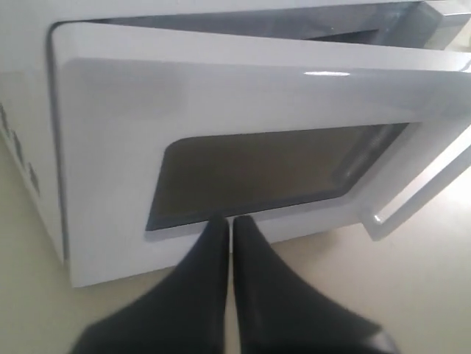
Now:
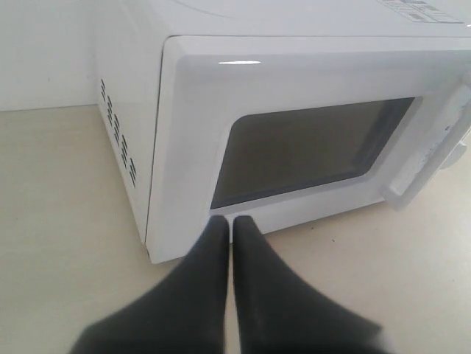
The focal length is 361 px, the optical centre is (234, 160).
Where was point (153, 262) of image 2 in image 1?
[74, 285]
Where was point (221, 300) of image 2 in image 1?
on the gripper
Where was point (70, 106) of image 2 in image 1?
out of view
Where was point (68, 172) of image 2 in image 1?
out of view
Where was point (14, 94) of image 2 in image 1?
out of view
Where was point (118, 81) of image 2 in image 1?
out of view
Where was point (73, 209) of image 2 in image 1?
out of view
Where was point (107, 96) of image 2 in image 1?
out of view
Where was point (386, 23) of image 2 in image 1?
out of view
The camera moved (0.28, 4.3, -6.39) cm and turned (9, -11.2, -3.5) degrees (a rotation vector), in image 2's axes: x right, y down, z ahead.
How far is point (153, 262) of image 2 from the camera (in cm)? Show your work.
In image 1: (74, 285)
Lens distortion: small
Without the rotation = (74, 285) rotated by (-9, 11.2, 3.5) degrees = (136, 333)
Disparity in y = 333 - 262 = 71 px
Pixels from centre = 333 - 160 = 173 px
Depth = (focal length · move down - pixels from centre · move ahead) / disparity = (361 · 4.3 - 173 · (-6.39)) / 71 = (1552.3 - (-1105.47)) / 71 = 2657.77 / 71 = 37.4 cm
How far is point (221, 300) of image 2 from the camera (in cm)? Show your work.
In image 1: it moves with the camera, so can't triangulate
Estimated depth ≈ 6.6 cm
